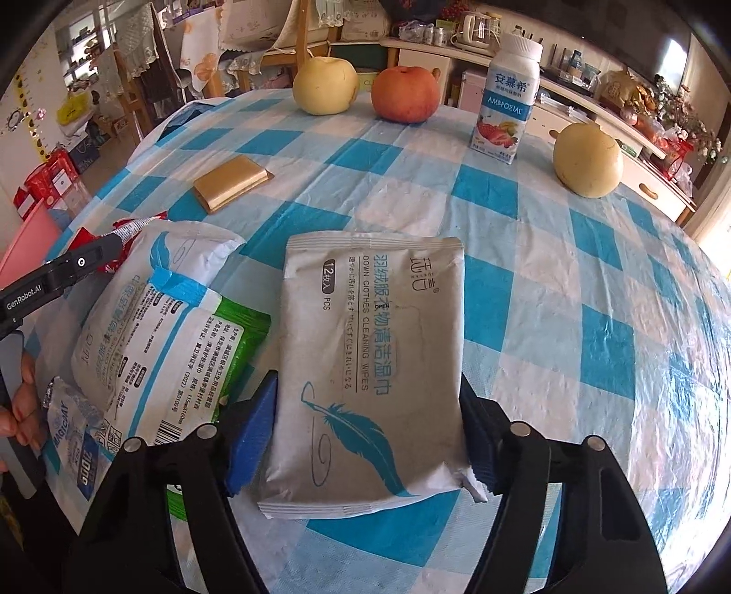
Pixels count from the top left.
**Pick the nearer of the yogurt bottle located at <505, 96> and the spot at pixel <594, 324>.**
The spot at pixel <594, 324>

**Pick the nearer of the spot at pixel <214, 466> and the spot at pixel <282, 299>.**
The spot at pixel <214, 466>

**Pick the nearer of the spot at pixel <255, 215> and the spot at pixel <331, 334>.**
The spot at pixel <331, 334>

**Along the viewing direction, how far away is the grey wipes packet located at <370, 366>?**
About 11.0 centimeters

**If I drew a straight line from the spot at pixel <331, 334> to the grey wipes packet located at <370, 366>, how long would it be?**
About 2.2 centimeters

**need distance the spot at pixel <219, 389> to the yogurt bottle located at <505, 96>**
About 30.3 centimeters

